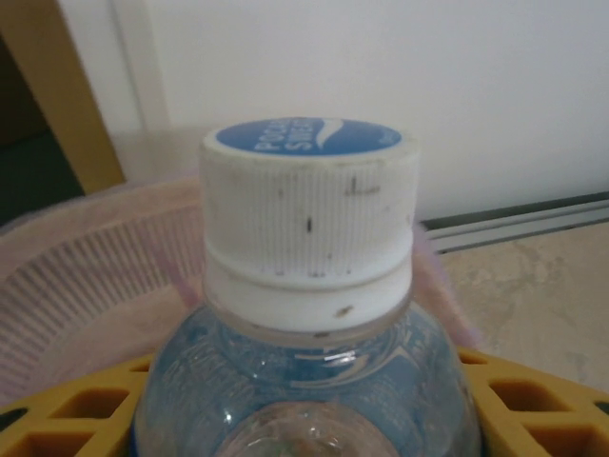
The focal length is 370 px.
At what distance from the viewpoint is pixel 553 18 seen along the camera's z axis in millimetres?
407

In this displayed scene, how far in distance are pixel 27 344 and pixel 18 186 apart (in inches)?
58.45

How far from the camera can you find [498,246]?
61.0cm

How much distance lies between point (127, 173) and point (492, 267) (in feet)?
1.778

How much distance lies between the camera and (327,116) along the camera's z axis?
0.439 meters

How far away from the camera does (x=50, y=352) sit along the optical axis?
9.36 inches

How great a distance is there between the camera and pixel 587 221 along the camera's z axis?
2.215ft

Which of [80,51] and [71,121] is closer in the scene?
[80,51]

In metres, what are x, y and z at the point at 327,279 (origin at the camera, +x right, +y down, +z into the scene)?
(0.004, 0.008, 0.053)

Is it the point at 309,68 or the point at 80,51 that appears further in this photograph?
the point at 309,68

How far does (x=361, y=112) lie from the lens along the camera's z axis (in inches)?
17.56

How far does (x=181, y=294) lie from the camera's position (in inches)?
12.05

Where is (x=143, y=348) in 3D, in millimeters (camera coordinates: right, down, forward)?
(-141, 110, 331)

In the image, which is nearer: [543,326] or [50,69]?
[50,69]

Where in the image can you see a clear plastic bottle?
(310, 248)

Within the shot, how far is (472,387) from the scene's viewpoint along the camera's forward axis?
0.068 m

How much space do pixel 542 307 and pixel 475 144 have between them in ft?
0.867

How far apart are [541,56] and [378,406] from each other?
0.536 m
